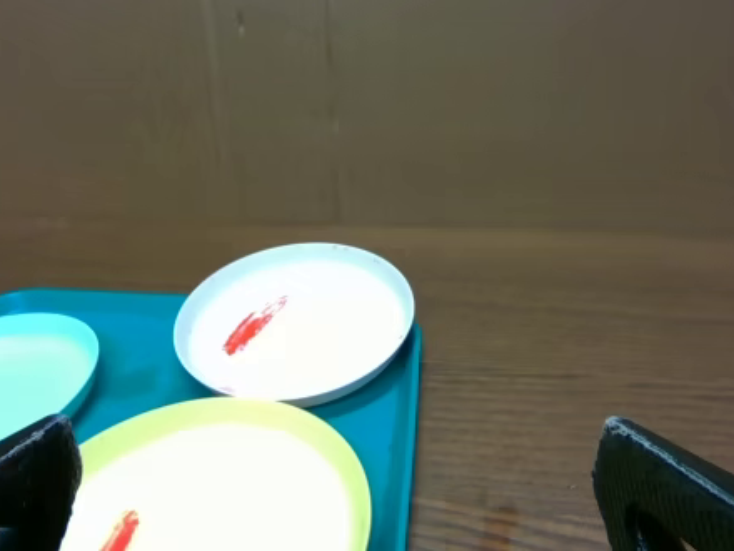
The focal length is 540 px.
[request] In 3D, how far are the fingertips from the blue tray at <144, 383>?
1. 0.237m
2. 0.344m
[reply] 2. 0.344m
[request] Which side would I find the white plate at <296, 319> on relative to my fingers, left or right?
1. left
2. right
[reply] 1. left
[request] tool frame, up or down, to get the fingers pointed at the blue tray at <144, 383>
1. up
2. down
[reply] 2. down
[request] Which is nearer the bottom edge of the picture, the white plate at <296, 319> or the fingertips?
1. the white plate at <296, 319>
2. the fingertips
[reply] 2. the fingertips
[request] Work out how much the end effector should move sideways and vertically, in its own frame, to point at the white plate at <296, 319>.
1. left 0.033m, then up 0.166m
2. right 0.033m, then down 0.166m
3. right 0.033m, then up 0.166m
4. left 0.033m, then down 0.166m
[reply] 4. left 0.033m, then down 0.166m
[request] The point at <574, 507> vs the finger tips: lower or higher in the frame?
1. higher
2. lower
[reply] 2. lower
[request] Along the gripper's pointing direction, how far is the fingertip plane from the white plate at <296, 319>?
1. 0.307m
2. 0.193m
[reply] 1. 0.307m
